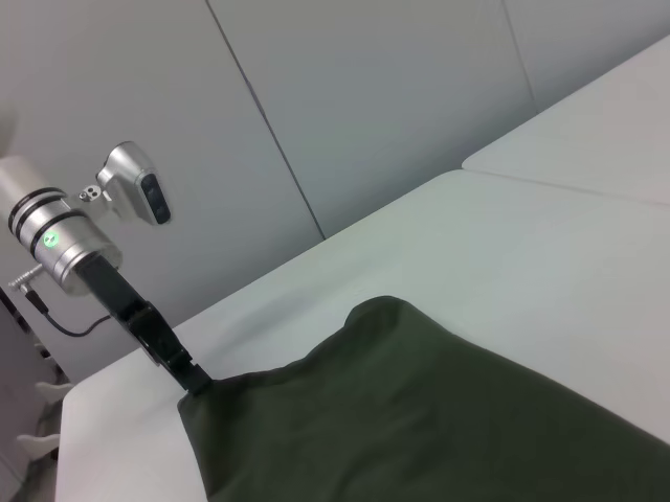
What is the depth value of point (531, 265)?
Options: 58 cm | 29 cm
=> 58 cm
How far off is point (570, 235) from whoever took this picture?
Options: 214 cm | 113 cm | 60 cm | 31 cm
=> 60 cm
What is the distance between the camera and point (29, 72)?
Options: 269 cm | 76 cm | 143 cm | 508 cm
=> 76 cm
